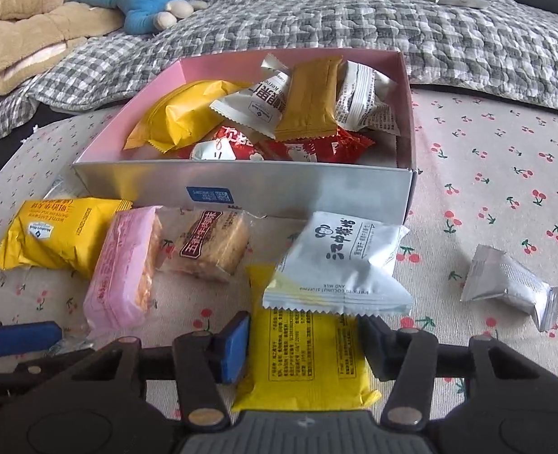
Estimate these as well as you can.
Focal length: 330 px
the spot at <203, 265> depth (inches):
7.0
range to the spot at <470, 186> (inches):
8.4
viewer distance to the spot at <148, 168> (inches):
8.3
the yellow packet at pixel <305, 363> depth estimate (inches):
4.5
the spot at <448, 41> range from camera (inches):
11.5
